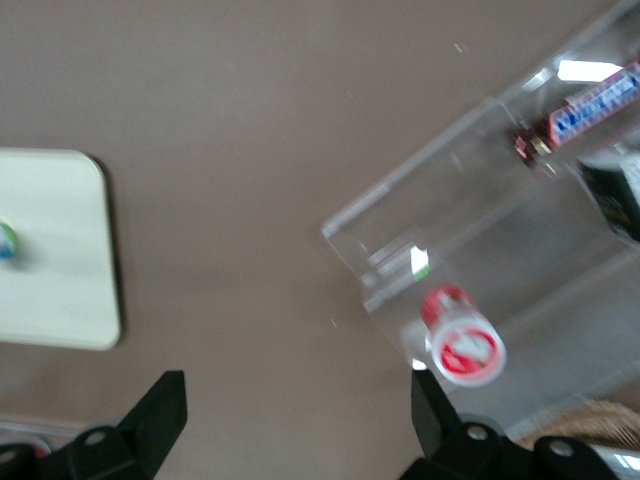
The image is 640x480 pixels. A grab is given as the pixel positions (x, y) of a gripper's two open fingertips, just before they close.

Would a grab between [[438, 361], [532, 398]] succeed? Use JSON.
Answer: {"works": false, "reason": "finger_hits_object"}

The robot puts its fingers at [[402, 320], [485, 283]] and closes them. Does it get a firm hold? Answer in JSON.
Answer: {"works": false, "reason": "slips"}

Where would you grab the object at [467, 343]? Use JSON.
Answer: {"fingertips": [[419, 353], [502, 319]]}

